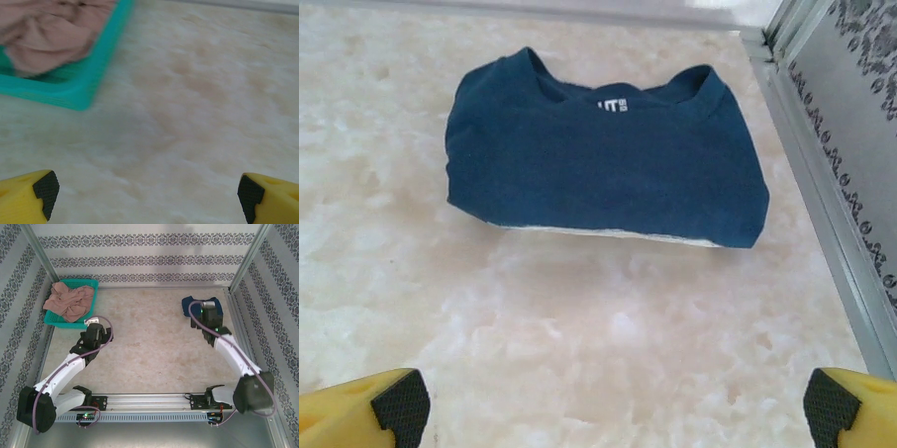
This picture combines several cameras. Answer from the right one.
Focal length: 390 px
Give the lateral move that would center the gripper on the frame rail at pixel column 814, row 197. Give it in centimetres.
Answer: right: 19.3 centimetres
Give the lateral move that would center the gripper on the inside-out t-shirt at pixel column 606, row 158. Give it in centimetres.
Answer: left: 0.7 centimetres
If the hand keeps moving straight where it points, how far until the fingertips are level with the inside-out t-shirt at pixel column 606, row 158? Give it in centimetres.
Answer: 20.5 centimetres
